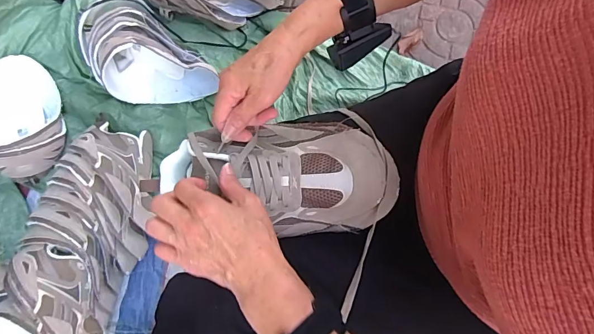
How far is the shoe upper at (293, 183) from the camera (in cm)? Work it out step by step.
Opposite edges: (159, 192), (396, 169)
Physical span: about 27.1 cm
Span in the image = sqrt((396 - 159)^2 + (192 - 169)^2) = 238 px
Focal length: about 390 px
Distance = focal length * physical span / span in the image = 390 * 27.1 / 238 = 44.4 cm
